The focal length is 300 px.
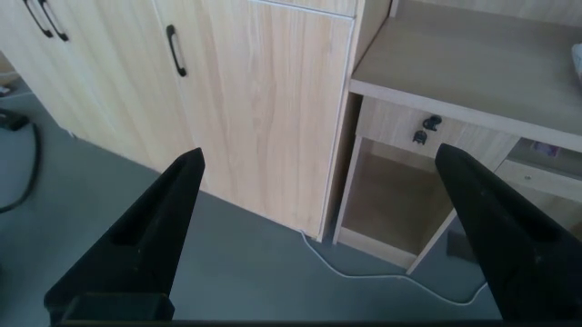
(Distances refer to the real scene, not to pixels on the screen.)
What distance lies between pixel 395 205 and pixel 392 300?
0.31 metres

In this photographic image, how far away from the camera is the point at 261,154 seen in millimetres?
847

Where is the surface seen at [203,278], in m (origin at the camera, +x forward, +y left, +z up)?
(1.012, 0.290, -0.369)

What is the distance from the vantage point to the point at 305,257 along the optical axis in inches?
41.55

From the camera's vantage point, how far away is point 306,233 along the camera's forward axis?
1101mm

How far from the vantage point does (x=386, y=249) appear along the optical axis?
0.99 m

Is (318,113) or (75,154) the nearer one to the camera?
(318,113)

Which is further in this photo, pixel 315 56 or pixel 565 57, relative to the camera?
pixel 565 57

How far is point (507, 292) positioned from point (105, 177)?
1465 millimetres

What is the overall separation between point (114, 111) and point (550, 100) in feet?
3.91

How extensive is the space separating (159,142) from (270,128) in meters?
0.49

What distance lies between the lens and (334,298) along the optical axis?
97.3cm

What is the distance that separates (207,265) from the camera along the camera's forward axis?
103.8cm

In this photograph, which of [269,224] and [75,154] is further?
[75,154]

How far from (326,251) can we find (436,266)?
1.250 ft

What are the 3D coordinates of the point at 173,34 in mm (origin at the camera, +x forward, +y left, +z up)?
(675, 261, 304)

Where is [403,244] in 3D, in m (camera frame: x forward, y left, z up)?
(0.967, -0.367, -0.245)

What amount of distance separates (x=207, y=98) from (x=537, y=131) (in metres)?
0.70

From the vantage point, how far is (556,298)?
0.230 ft

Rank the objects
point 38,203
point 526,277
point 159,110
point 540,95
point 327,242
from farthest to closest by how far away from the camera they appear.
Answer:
point 38,203
point 327,242
point 159,110
point 540,95
point 526,277

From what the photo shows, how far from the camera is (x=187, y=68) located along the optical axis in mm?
739

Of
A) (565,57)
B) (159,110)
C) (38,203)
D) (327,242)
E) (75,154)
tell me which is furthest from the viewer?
(75,154)

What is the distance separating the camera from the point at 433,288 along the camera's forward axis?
0.99 meters
